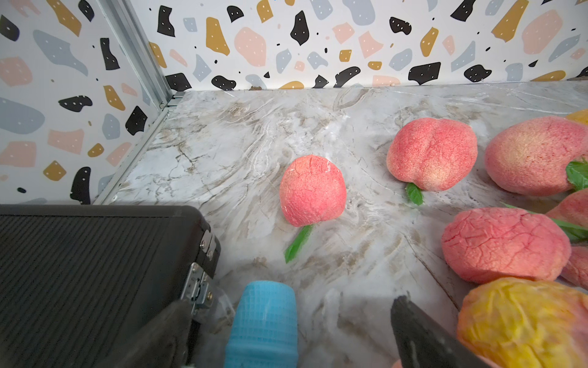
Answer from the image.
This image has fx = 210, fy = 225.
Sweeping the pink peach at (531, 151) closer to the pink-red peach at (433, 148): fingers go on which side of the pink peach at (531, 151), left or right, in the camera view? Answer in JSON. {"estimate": "right"}
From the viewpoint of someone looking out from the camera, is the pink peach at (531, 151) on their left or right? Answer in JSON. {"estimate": "right"}
